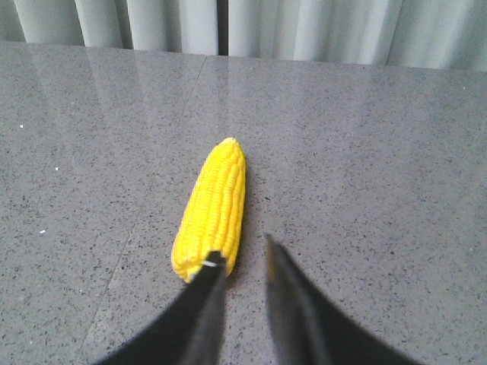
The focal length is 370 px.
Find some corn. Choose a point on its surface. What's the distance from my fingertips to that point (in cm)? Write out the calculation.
Where the fingertips would meet: pixel (250, 276), depth ≈ 11.7 cm
Corn: pixel (210, 226), depth ≈ 29.1 cm
Ahead = object depth - fingertip depth = 29.1 - 11.7 = 17.4 cm
Right of the fingertips ≈ -2.7 cm
Down from the fingertips ≈ 0.9 cm
Straight-line distance = √(ahead² + right² + down²) = √(17.4² + (-2.7)² + 0.9²) = 17.6 cm
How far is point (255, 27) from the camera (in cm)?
65.7
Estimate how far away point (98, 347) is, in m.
0.263
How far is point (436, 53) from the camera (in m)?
0.645
